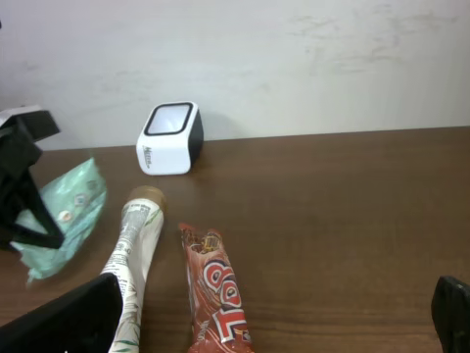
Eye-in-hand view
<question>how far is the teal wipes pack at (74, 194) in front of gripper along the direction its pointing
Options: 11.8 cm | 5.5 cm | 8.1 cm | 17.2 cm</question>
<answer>17.2 cm</answer>
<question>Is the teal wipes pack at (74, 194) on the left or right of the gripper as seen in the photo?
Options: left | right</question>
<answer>left</answer>
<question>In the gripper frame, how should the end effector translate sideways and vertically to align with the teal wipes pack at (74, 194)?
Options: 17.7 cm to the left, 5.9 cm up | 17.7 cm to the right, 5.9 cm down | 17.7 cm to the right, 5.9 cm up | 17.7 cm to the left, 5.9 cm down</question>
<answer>17.7 cm to the left, 5.9 cm down</answer>
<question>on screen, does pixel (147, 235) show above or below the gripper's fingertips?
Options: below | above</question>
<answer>above</answer>
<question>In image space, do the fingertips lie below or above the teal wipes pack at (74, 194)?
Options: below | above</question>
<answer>below</answer>
